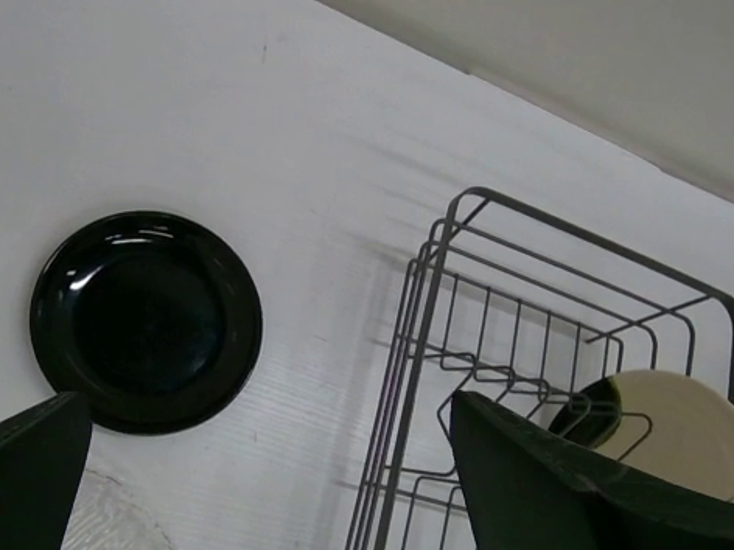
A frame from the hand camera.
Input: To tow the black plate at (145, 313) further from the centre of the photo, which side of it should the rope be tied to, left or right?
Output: Left.
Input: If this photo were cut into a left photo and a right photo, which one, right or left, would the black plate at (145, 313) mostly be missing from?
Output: Right.
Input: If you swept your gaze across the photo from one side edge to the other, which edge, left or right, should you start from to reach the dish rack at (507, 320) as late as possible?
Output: Left.
